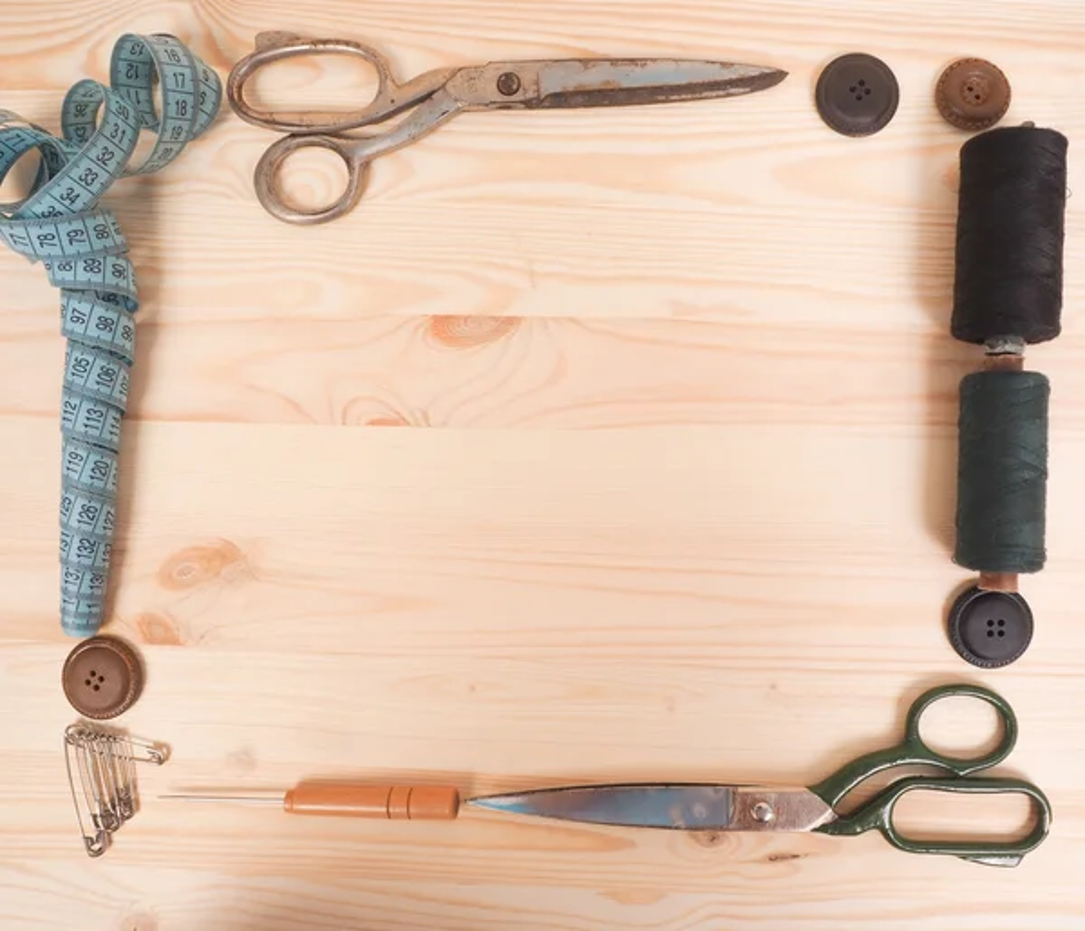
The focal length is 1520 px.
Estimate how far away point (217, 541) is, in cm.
62.6
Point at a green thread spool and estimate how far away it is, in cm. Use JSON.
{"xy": [1002, 472], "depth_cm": 58.4}
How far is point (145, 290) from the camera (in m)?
0.629
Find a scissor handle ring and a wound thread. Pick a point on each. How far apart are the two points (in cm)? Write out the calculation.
Scissor handle ring: at (310, 120), depth ≈ 62.1 cm
Wound thread: at (1011, 235), depth ≈ 58.1 cm
Difference across the image ≈ 27.9 cm
Depth difference = 62.1 − 58.1 = 4.0 cm
Straight-line distance = √(difference across the image² + depth difference²) = √(27.9² + 4.0²) = 28.2 cm
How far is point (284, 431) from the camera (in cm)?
62.6
